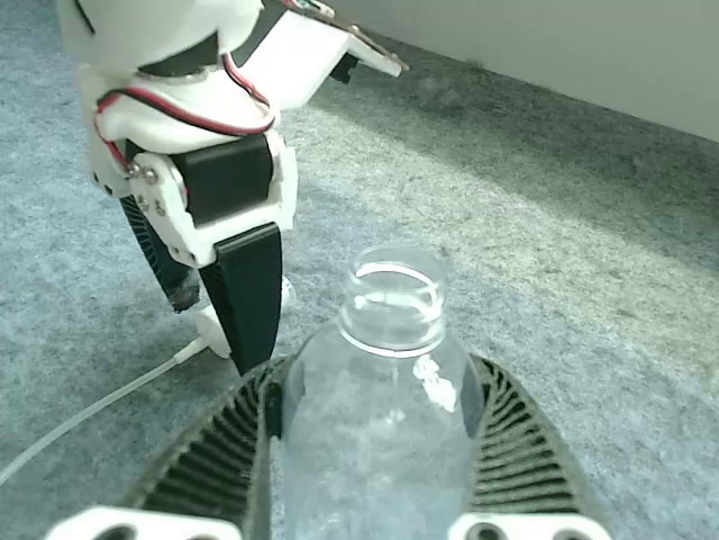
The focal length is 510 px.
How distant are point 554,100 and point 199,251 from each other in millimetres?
350

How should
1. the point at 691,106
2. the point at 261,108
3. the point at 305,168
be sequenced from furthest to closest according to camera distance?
the point at 691,106, the point at 305,168, the point at 261,108

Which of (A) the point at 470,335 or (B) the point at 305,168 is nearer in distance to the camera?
(A) the point at 470,335

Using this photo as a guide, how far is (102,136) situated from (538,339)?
191 mm

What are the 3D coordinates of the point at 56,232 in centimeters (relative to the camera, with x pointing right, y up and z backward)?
(-16.5, 2.0, -26.6)

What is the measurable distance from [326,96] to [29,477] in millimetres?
315

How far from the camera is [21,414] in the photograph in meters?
0.193

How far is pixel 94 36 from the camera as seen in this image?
13.5 centimetres

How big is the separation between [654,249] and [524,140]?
0.407 ft

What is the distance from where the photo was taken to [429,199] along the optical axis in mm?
306

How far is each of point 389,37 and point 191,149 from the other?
0.404 meters

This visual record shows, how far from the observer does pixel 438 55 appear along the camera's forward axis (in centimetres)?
46.7

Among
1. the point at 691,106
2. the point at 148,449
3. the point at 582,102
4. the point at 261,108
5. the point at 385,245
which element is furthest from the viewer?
the point at 582,102

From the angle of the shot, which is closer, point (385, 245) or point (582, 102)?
point (385, 245)

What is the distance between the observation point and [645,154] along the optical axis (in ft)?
1.175

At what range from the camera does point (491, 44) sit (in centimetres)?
43.8

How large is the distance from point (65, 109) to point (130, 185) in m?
0.265

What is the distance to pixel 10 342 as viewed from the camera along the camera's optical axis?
0.707ft

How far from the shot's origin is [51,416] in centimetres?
19.3

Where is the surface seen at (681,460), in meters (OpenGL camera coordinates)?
(0.119, -0.073, -0.195)

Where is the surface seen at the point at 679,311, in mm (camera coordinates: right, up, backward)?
(152, -20, -251)

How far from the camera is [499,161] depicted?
34.2cm
